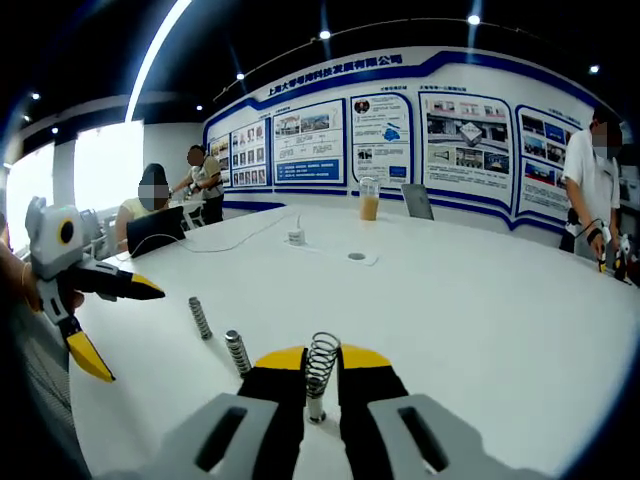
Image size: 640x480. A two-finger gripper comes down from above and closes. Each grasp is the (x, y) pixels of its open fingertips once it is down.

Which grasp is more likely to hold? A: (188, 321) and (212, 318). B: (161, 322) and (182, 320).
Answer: A

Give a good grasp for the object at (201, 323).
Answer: [[181, 319], [221, 320]]

